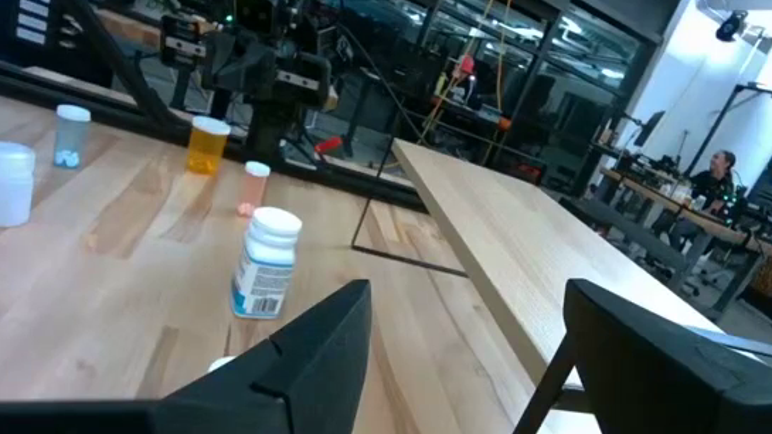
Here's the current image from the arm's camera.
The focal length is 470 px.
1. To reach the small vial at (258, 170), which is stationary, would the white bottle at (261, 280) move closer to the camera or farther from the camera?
Farther
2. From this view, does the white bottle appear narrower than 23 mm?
No
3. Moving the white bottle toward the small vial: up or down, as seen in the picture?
Up
